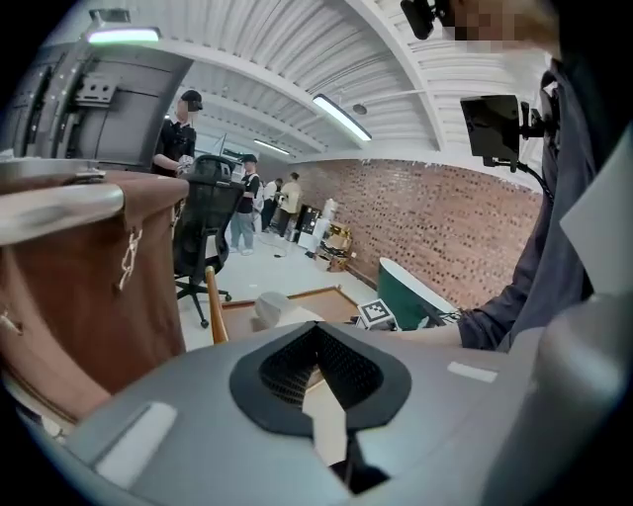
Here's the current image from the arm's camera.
Query: Camera distance of the point at (383, 269)?
Result: ~1.92 metres
Query: Based on this photo, what's the distance between the point at (335, 146) and the point at (377, 235)?
Result: ~2.78 metres
Query: How far is the point at (377, 235) from where the picture was taken?
Result: ~2.66 metres
Query: What's the depth to the point at (203, 307)?
Result: ~1.01 metres
Query: Checking: how far is the point at (283, 172) from my camera right now?
Result: ~5.36 metres
Query: how far away is the point at (335, 146) from the camera in this shot
Result: ~3.58 metres
Query: depth of the point at (279, 264)
Result: ~2.45 metres
